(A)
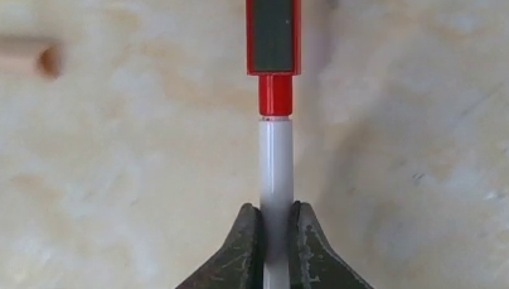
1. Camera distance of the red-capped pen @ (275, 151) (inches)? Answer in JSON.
{"estimate_in": 5.5}
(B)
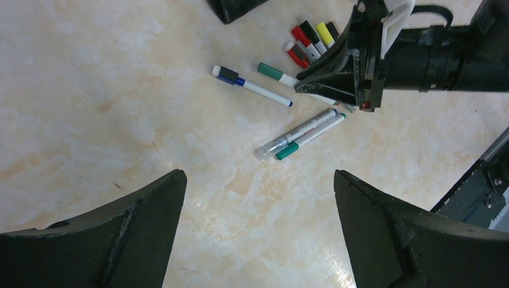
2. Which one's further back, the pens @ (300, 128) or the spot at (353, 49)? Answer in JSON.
{"estimate": "pens @ (300, 128)"}
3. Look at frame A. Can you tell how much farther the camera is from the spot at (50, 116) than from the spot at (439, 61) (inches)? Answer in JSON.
{"estimate_in": 1.7}
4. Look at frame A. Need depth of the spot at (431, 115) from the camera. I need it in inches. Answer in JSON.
{"estimate_in": 6.1}
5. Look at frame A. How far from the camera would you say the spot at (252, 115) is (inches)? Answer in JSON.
{"estimate_in": 6.7}
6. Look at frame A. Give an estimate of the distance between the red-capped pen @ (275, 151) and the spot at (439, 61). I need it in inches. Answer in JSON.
{"estimate_in": 2.1}
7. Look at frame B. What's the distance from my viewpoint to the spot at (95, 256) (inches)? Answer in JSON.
{"estimate_in": 2.7}
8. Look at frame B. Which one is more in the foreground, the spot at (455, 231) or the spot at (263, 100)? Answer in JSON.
{"estimate": "spot at (455, 231)"}
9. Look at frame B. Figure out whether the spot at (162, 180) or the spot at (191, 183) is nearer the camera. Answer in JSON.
{"estimate": "spot at (162, 180)"}
